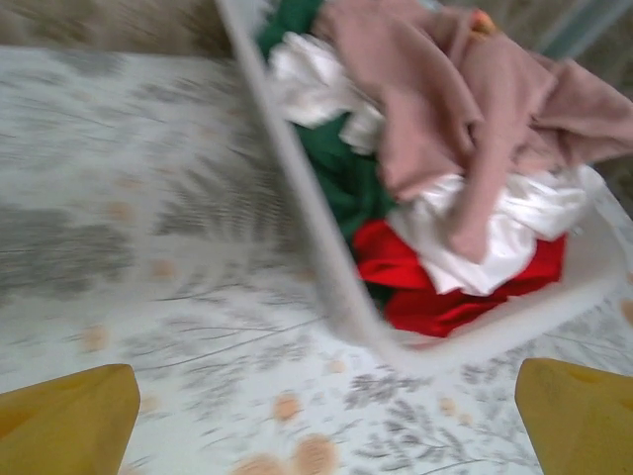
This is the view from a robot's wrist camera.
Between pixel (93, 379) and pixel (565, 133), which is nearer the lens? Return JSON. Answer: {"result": "pixel (93, 379)"}
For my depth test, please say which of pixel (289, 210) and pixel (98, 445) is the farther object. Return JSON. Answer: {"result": "pixel (289, 210)"}
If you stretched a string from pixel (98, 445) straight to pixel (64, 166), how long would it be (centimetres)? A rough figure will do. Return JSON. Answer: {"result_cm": 28}
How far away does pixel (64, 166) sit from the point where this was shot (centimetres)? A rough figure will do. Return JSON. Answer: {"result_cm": 29}
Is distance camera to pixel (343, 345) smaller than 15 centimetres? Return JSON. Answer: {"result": false}
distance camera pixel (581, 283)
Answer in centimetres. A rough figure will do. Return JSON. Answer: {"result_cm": 29}
